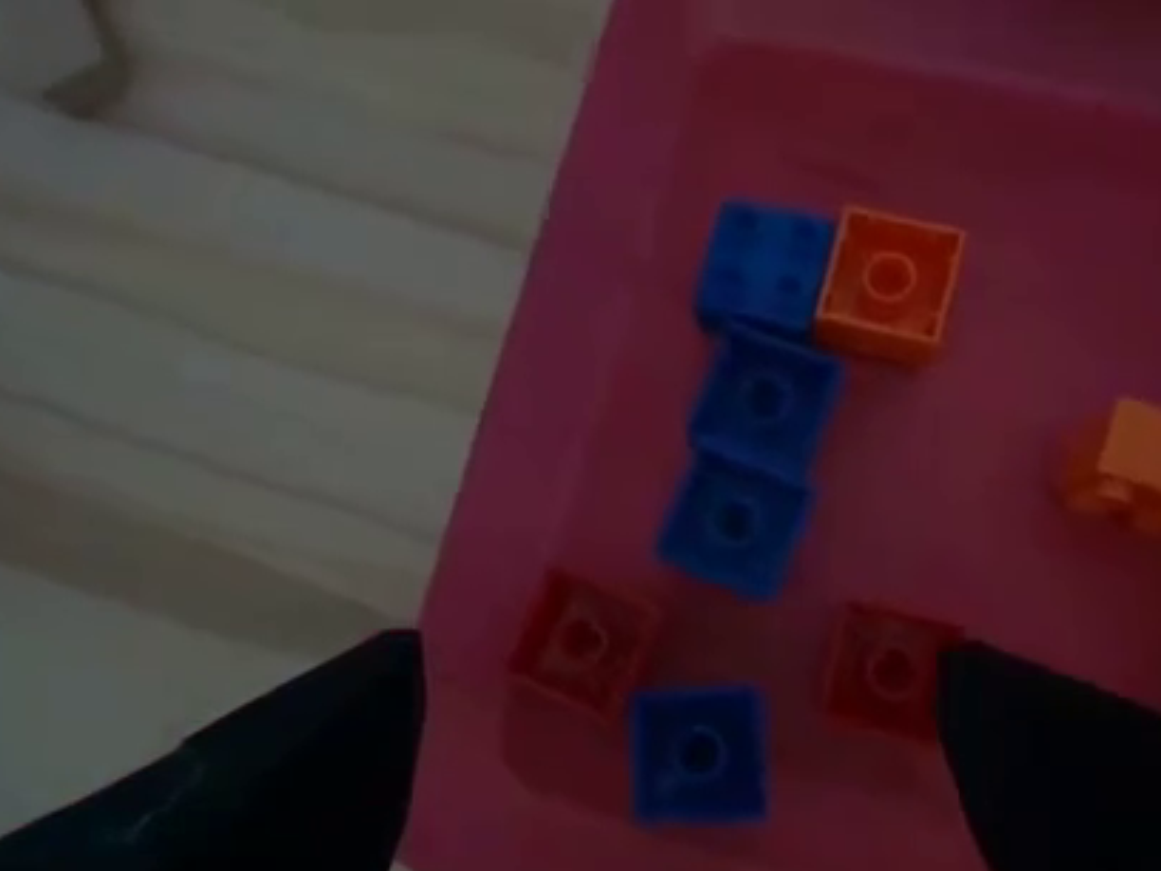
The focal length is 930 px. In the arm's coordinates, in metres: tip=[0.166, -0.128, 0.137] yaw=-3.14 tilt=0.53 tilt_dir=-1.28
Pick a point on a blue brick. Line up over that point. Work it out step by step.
Blue brick: at (698, 727)
Going straight down, the gripper lands at: (731, 652)
Error right in the image ~ -0.008 m
Error up in the image ~ -0.019 m
Image right, in the arm's axes = (cos(yaw), sin(yaw)) = (cos(-3.14), sin(-3.14)) = (-1.000, -0.002)
Image up, in the arm's axes = (-sin(yaw), cos(yaw)) = (0.002, -1.000)
Move = error right * image right + error up * image up = -0.008 * (-1.000, -0.002) + (-0.019) * (0.002, -1.000) = (0.008, 0.019) m
New position = tip + move = (0.166, -0.128) + (0.008, 0.019) = (0.174, -0.109) m
Length of the move = sqrt(0.008**2 + 0.019**2) = 0.021 m
Lined up before the move (within 0.02 m)? 0.021 >= 0.02, so no
